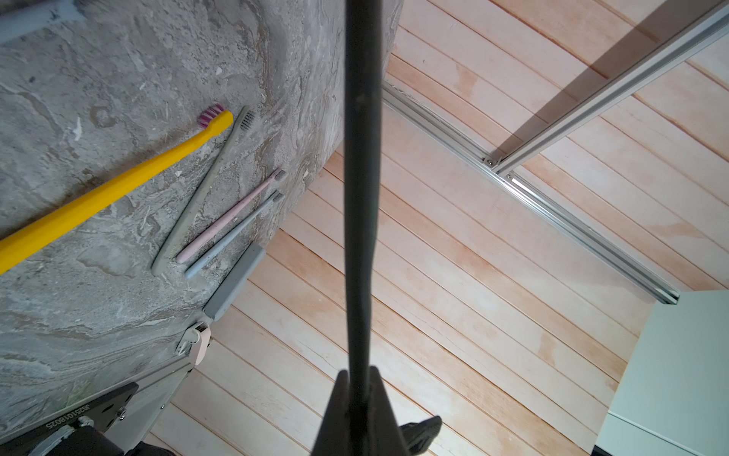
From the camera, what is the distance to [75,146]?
0.143 metres

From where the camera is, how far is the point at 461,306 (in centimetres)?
64.7

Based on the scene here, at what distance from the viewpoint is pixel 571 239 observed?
2.283 ft

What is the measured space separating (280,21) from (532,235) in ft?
2.408

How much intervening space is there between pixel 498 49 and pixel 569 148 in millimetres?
252

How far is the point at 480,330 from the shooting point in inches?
25.31

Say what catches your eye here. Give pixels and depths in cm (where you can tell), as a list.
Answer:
- yellow brush (119, 186): 16.6 cm
- dark grey toothbrush (361, 198)

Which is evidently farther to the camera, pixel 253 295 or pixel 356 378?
pixel 253 295

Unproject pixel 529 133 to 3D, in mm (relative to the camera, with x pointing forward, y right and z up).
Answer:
(571, 383, 209)

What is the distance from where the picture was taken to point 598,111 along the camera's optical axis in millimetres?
414

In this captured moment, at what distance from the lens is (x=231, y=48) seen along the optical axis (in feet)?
0.646

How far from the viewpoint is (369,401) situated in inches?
2.93

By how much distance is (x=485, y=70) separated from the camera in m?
0.511

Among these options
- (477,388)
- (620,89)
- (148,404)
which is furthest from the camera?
(477,388)

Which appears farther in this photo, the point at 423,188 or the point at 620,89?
the point at 423,188

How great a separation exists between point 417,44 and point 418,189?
301 millimetres

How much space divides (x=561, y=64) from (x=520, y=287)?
47.1cm

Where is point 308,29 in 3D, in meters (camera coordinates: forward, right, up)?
(0.264, -0.051, 0.197)
